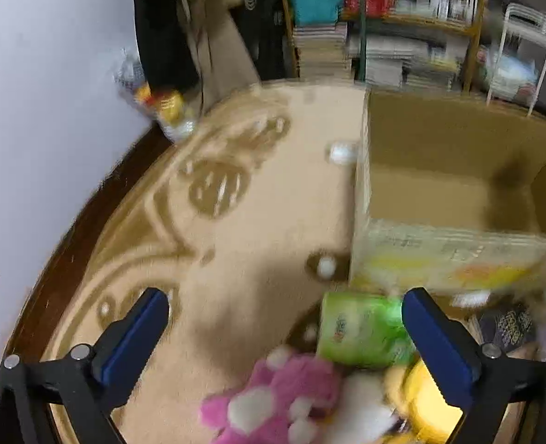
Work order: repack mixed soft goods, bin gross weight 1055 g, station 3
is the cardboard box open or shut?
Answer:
It's open at the top.
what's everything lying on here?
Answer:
The things are on a beige and brown patterned cloth or rug.
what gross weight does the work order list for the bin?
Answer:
1055 g
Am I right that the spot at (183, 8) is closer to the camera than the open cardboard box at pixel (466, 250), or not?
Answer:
No.
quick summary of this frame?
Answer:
Two dark gripper fingers reach over a patterned cloth holding a pink plush, a green pack, a yellow item and a box, with shelves behind.
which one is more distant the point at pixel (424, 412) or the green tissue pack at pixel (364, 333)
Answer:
green tissue pack
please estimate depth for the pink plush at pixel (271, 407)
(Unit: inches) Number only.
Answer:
6.4
